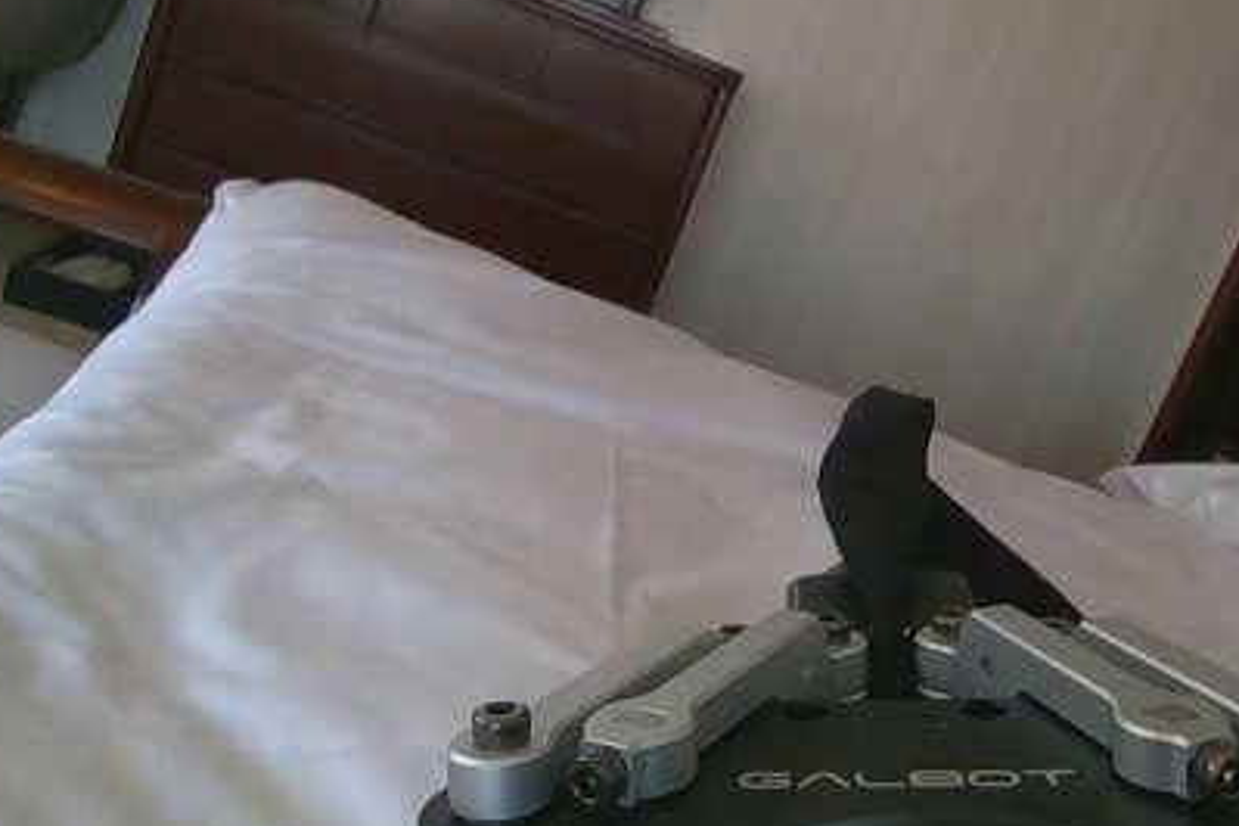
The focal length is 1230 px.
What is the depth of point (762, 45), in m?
3.116
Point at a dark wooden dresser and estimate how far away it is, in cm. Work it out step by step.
Pixel: (333, 48)
Endpoints: (156, 12), (699, 180)
Size in the image = sqrt((699 - 156)**2 + (180 - 12)**2) = 568 px
Real size ~ 113.3 cm
Distance = focal length * real size / size in the image = 1230 * 113.3 / 568 = 245.4 cm
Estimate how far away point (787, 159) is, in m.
3.199
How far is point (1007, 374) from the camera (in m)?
3.464
